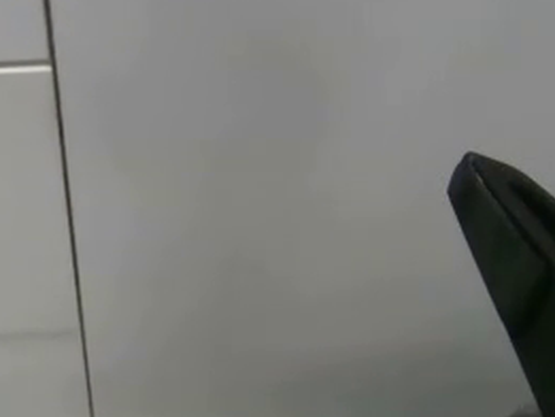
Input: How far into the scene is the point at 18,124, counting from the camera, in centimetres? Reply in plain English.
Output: The point at 18,124 has a depth from the camera of 30.8 cm.
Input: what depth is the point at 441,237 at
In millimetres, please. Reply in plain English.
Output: The z-distance from the camera to the point at 441,237 is 440 mm.
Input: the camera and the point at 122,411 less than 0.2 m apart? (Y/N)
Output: N.
